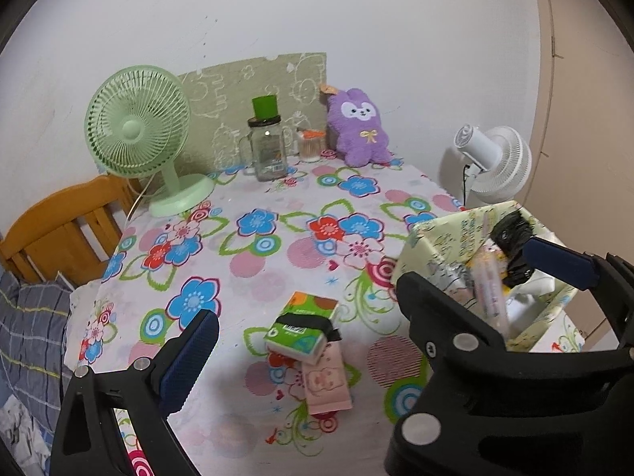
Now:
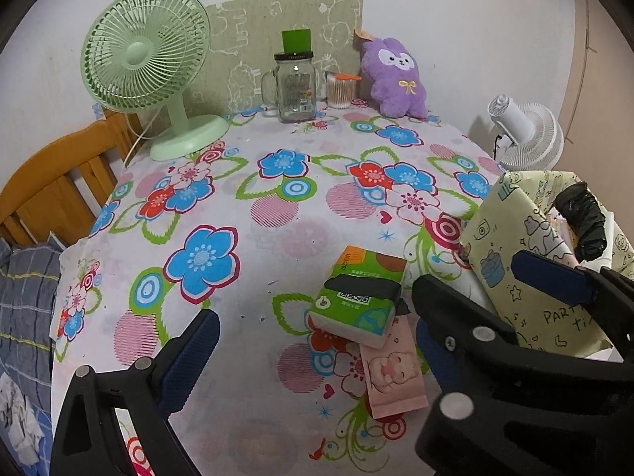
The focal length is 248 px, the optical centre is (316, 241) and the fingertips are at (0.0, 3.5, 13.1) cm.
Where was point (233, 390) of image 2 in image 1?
[214, 394]
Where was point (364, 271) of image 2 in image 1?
[304, 310]
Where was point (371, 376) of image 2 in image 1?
[308, 384]
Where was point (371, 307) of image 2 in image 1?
[305, 335]
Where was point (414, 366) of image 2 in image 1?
[340, 377]
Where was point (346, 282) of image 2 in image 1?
[290, 318]
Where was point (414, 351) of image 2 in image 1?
[341, 367]
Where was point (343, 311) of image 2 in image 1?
[285, 338]
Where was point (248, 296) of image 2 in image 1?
[226, 329]
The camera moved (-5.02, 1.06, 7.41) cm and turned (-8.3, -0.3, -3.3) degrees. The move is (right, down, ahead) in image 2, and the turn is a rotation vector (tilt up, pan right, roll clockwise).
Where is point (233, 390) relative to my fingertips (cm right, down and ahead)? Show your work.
Same point in image 1: (214, 394)
Lens distortion: too large to triangulate
Estimated depth ≈ 14.7 cm
Right of the camera ≈ -6.0 cm
Down from the camera ≈ 10.6 cm
Offset = (right, down, depth) - fingertips = (-6.0, 10.6, 14.7) - (0.0, 3.5, 13.1) = (-6.0, 7.1, 1.6) cm
Between the fingers? no
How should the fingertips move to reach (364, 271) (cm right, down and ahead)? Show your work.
Same point in image 1: (304, 310)
Lens distortion: small
Without the rotation = (304, 310) rotated by (8.3, 0.3, 3.3) degrees = (303, 272)
Shift in x = 303 - 364 = -61 px
Pixels from centre = 303 - 316 = -13 px
Depth = (focal length · move right - pixels from centre · move ahead) / shift = (248 · (-5.02) - (-13) · 7.41) / (-61) = (-1244.96 - (-96.33)) / (-61) = -1148.63 / (-61) = 18.8 cm
Right of the camera = (x - centre x) · depth / focal length = (364 - 316) · 18.8 / 248 = 3.6 cm
Down from the camera = (y - centre y) · depth / focal length = (271 - 241) · 18.8 / 248 = 2.3 cm
Offset = (right, down, depth) - fingertips = (3.6, 2.3, 18.8) - (0.0, 3.5, 13.1) = (3.6, -1.2, 5.7) cm
Between the fingers? no
